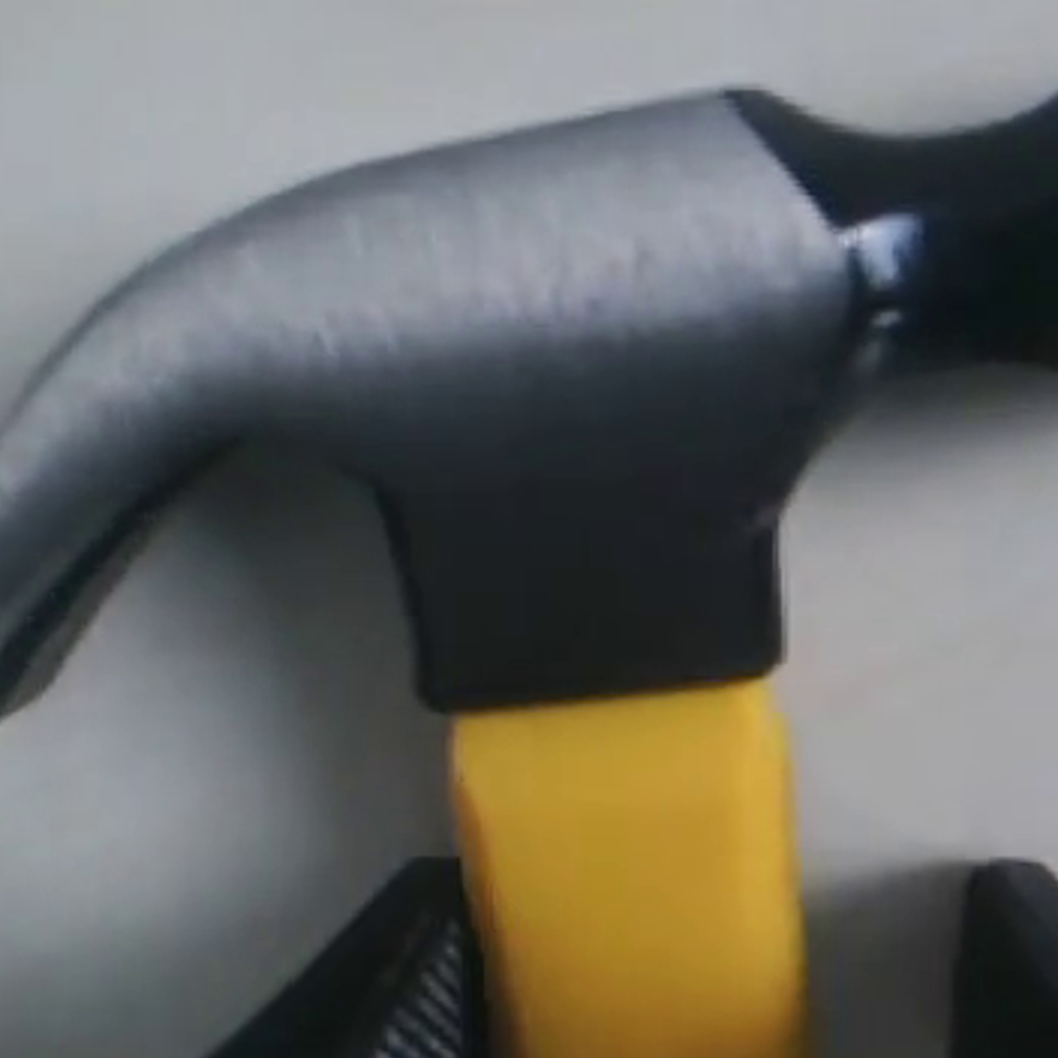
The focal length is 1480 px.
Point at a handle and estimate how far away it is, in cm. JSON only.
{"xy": [626, 825], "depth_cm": 10.3}
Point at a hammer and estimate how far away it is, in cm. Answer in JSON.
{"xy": [581, 344], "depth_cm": 9.4}
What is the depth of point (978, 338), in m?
0.10
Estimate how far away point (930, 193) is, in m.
0.09
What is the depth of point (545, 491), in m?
0.10
